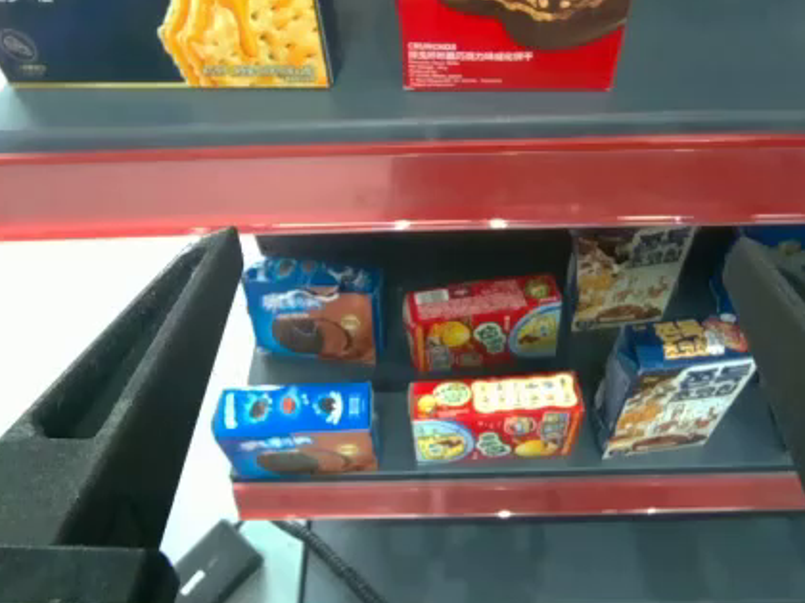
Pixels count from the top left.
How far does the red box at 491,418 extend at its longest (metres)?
0.150
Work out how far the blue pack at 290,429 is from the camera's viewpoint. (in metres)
0.543
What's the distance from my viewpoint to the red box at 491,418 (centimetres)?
55.0
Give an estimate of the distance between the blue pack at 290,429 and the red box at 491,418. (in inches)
6.9
